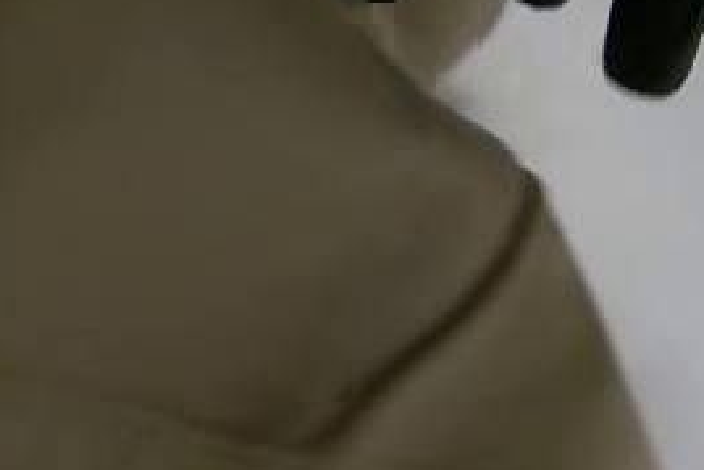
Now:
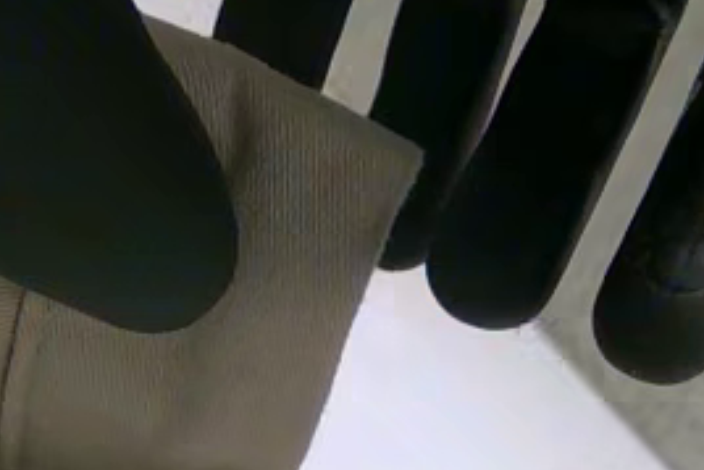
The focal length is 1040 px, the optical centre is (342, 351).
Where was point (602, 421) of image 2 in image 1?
out of view
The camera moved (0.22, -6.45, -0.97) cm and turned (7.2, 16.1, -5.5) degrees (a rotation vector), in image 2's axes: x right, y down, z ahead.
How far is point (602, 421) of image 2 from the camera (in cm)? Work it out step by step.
In image 1: out of view, so can't triangulate
Depth ≈ 66.0 cm
